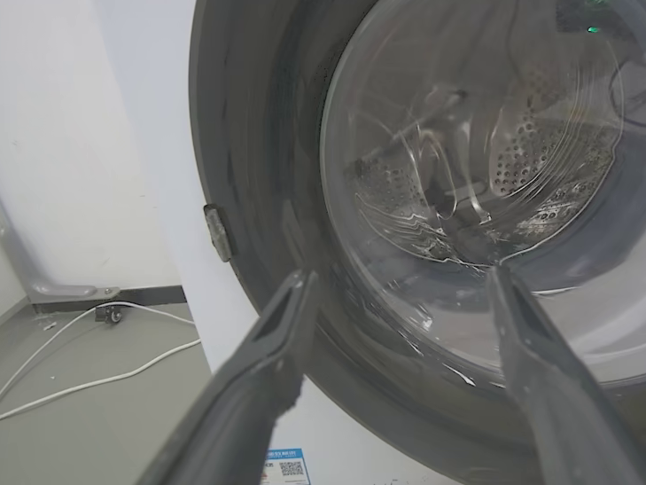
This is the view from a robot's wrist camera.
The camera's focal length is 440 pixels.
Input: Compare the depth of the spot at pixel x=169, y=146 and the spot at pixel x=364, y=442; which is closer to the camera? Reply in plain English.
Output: Looks like the spot at pixel x=169, y=146.
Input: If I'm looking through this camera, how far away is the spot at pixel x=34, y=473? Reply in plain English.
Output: It's roughly 0.790 meters from the lens.
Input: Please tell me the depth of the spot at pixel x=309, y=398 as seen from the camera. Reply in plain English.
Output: 0.493 meters.
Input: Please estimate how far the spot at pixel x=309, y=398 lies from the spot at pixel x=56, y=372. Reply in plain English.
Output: About 0.776 meters, straight-line.
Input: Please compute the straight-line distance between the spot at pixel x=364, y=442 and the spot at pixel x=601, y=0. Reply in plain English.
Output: The distance is about 0.511 meters.
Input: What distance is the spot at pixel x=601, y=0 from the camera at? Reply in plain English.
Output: 0.306 meters or so.
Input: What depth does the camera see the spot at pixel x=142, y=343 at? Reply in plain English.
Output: Somewhere near 1.079 meters.
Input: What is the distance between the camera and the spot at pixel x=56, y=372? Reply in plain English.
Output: The spot at pixel x=56, y=372 sits about 1.032 meters away.
